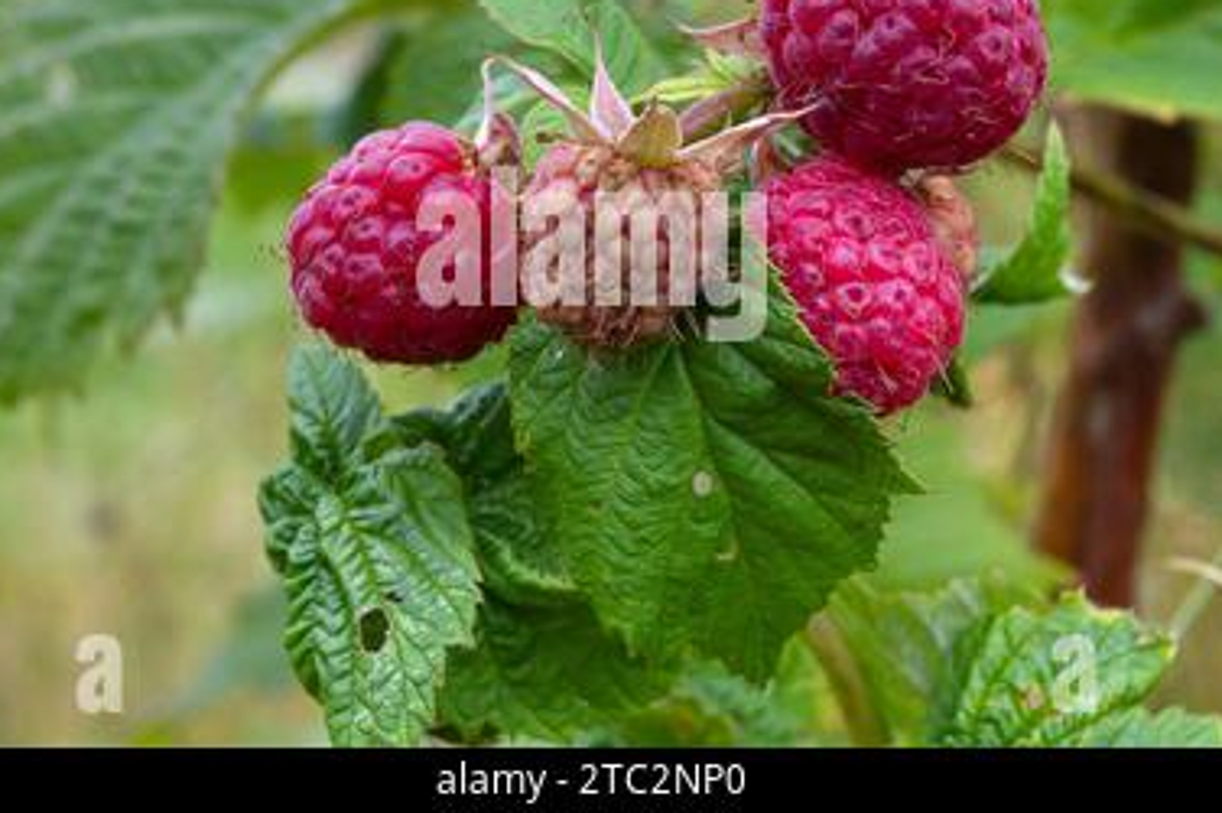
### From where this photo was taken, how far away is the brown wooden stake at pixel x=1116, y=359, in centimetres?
37.0 centimetres

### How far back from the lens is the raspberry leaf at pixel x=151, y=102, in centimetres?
35.5 centimetres

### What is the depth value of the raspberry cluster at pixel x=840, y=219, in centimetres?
22.2 centimetres

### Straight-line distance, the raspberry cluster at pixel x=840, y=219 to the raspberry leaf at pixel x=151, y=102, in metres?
0.147 metres

